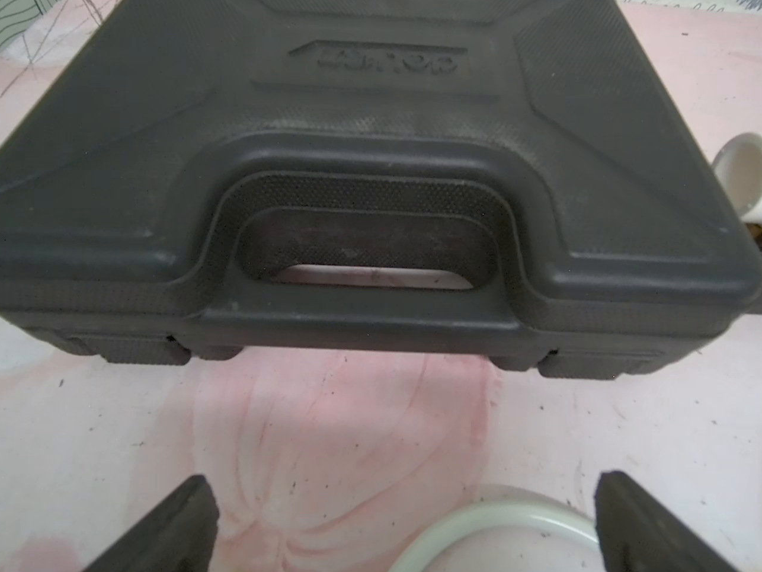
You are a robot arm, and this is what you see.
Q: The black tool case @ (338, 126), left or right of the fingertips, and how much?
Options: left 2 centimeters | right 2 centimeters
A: left 2 centimeters
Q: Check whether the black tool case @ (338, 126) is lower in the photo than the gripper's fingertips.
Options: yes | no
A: no
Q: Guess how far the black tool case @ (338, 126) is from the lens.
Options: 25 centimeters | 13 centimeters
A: 13 centimeters
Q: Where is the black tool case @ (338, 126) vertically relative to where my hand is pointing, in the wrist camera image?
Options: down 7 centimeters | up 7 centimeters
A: up 7 centimeters
